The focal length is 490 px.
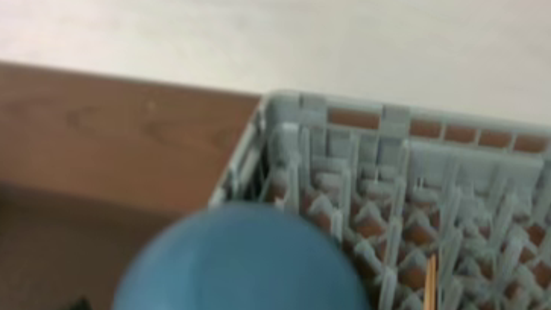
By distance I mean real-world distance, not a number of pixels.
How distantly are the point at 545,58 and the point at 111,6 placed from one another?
57.3 centimetres

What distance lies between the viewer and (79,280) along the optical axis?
506 mm

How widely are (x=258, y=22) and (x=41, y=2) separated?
0.306 m

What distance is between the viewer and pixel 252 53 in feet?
2.252

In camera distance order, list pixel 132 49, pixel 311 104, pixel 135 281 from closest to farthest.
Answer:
pixel 135 281
pixel 311 104
pixel 132 49

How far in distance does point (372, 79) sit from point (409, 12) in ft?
0.353

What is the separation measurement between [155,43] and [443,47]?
395mm

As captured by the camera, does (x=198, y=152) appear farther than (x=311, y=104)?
Yes

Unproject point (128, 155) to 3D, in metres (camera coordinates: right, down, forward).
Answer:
(-0.178, 0.001, 0.643)

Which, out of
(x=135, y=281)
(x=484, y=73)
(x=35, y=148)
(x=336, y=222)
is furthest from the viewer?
(x=35, y=148)

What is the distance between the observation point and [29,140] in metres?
0.673

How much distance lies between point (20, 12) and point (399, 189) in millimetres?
595

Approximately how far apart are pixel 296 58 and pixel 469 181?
0.282 metres

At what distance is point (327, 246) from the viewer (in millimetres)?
401

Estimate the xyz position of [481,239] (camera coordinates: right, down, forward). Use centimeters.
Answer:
(22.0, 9.0, 49.9)

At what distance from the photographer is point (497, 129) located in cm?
51.5

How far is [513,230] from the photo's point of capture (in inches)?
19.81

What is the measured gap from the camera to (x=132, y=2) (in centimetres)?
68.5

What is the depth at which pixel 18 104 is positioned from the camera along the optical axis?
2.409ft

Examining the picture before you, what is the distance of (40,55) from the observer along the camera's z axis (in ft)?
2.594

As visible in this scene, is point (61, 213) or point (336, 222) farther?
point (61, 213)

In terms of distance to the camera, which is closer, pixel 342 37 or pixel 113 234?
pixel 113 234

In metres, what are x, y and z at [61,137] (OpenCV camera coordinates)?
(-0.269, -0.022, 0.676)
